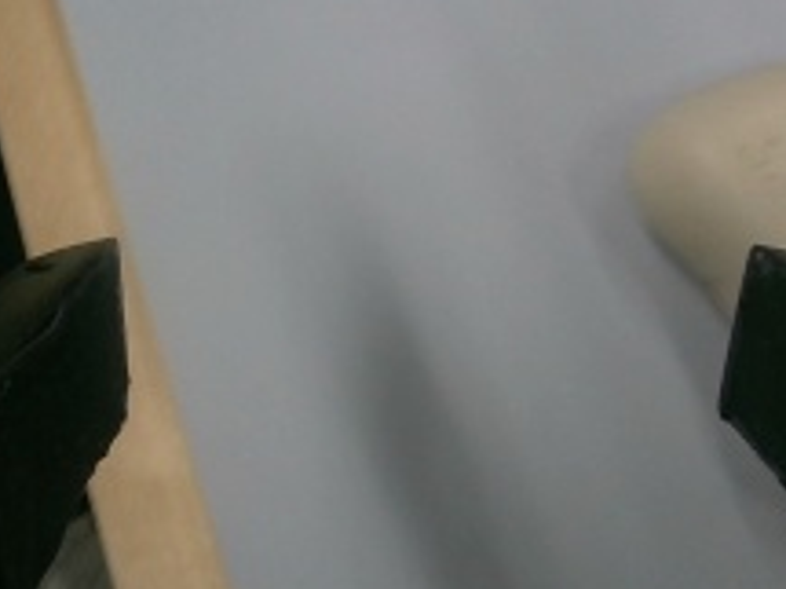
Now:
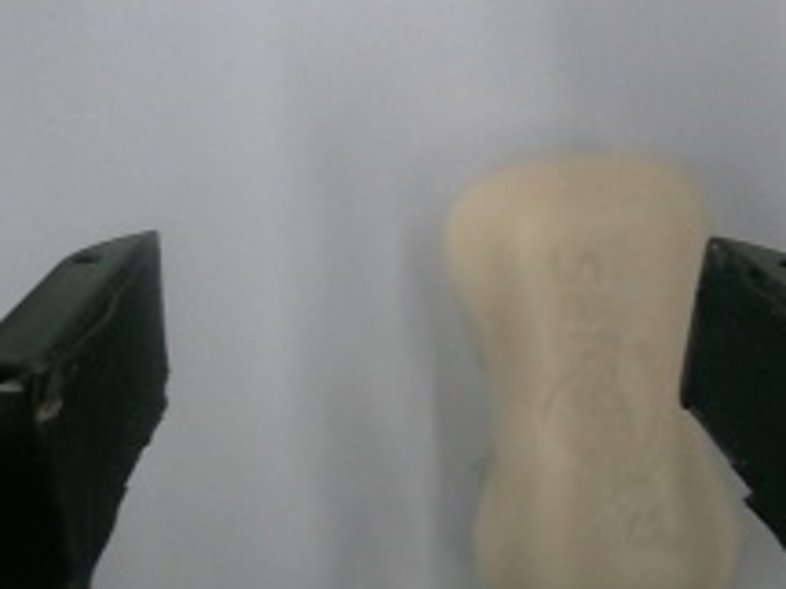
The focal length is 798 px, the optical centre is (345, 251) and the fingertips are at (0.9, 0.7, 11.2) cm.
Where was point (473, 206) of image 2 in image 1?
[649, 147]
